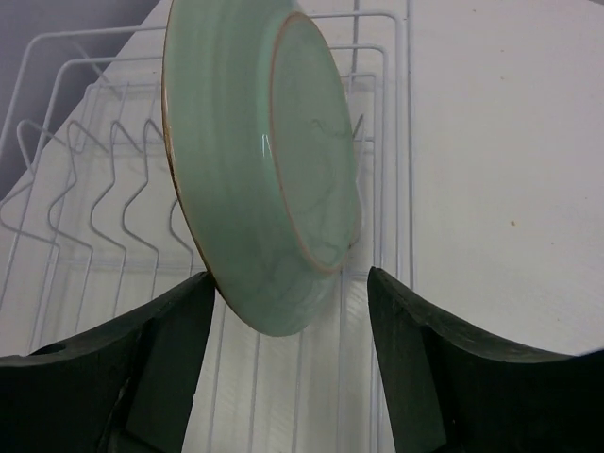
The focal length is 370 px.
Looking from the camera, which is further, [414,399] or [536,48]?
[536,48]

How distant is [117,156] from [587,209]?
402mm

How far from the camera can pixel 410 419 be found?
0.094 m

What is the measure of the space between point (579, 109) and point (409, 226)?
0.170 metres

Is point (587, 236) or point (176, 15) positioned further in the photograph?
point (587, 236)

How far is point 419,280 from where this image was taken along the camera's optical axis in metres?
0.284

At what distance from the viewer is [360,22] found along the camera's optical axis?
0.351m

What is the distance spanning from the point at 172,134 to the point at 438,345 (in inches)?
3.63

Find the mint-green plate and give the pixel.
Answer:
[260, 179]

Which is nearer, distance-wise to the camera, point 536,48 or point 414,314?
point 414,314

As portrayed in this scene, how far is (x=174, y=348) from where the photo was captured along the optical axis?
10.2 centimetres

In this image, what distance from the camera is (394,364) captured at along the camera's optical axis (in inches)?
4.27

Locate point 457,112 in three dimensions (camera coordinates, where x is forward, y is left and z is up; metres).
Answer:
(0.314, -0.130, 0.099)

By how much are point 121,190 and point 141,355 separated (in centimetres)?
29.8

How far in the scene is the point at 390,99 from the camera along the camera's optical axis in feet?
1.070

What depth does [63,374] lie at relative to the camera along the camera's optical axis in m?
0.057

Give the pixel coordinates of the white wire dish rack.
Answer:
(387,113)

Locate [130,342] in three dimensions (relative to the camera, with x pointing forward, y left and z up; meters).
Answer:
(0.080, 0.038, -0.024)

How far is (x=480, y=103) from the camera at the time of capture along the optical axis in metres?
0.313
